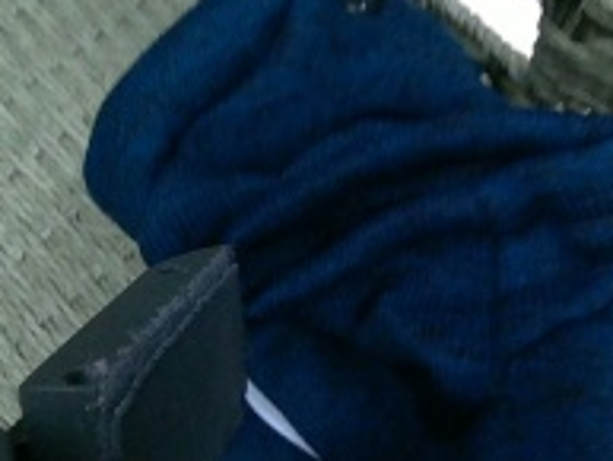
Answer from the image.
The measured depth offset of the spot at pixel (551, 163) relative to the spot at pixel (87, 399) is 2.7 inches.
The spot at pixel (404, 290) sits 5.9 inches from the camera.
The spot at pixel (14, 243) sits 9.9 inches from the camera.
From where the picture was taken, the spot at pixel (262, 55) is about 6.8 inches away.
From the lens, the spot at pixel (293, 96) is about 6.7 inches away.
